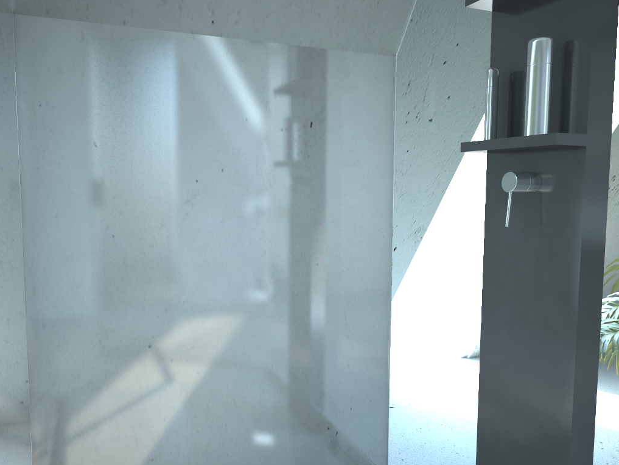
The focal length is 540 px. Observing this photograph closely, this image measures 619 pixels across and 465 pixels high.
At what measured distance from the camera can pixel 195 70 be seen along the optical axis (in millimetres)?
1383

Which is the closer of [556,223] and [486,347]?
[556,223]

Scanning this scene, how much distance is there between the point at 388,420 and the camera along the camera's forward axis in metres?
1.70

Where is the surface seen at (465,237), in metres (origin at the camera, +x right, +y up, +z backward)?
(0.39, -0.01, -1.33)

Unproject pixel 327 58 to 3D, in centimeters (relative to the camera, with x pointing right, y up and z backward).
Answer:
(5, 49, -152)

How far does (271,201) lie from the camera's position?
1493mm

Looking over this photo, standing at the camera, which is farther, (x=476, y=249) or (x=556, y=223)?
(x=476, y=249)

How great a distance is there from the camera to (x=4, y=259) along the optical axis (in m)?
0.97

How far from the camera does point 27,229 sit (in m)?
1.27

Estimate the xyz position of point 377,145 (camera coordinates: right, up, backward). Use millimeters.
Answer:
(203, 259, -1606)

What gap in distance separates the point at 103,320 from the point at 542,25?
1.18 meters

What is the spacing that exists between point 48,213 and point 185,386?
56 cm

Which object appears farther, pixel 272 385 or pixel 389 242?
pixel 389 242

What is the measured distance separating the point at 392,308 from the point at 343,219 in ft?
1.05

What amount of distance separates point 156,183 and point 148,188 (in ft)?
0.08

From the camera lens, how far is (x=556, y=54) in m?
0.99

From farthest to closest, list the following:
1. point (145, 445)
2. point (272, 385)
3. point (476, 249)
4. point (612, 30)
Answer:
1. point (272, 385)
2. point (145, 445)
3. point (476, 249)
4. point (612, 30)

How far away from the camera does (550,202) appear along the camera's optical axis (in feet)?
3.31

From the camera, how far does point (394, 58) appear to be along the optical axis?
1602 mm

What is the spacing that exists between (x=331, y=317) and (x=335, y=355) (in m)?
0.12

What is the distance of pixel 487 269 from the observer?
1.17 meters

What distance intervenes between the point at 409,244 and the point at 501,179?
47 centimetres

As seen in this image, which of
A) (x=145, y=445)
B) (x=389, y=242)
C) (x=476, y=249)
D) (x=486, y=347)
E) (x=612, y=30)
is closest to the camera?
(x=612, y=30)
